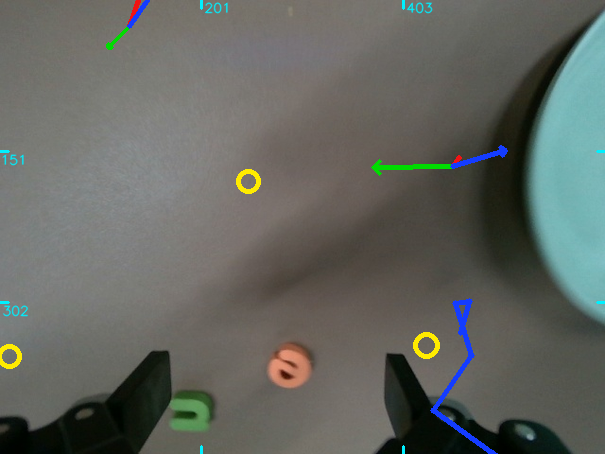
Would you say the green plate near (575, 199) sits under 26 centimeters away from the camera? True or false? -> True
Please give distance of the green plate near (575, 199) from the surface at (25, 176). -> Approx. 30.9 centimeters
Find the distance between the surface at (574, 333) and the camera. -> Approx. 23.5 centimeters
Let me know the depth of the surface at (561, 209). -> Approx. 20.6 centimeters
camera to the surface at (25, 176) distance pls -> Approx. 20.0 centimeters
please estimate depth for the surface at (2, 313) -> Approx. 21.8 centimeters
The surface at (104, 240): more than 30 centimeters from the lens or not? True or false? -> False
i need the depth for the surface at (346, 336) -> Approx. 23.0 centimeters
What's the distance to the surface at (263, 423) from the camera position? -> Approx. 24.2 centimeters
